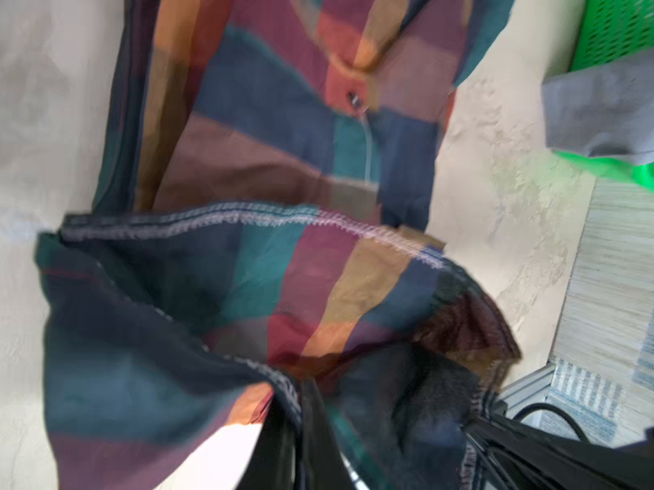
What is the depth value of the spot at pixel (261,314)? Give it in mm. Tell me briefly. The spot at pixel (261,314) sits 168 millimeters from the camera.
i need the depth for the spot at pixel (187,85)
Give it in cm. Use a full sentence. The spot at pixel (187,85) appears at a camera distance of 12.9 centimeters.
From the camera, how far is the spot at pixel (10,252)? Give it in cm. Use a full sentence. Seen from the camera, the spot at pixel (10,252) lies at a depth of 12.5 centimeters.
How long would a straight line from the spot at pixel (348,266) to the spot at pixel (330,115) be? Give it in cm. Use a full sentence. The distance of the spot at pixel (348,266) from the spot at pixel (330,115) is about 8.3 centimeters.
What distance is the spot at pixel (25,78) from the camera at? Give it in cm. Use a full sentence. In camera coordinates, the spot at pixel (25,78) has a depth of 11.6 centimeters.
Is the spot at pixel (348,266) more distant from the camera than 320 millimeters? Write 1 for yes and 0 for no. 0
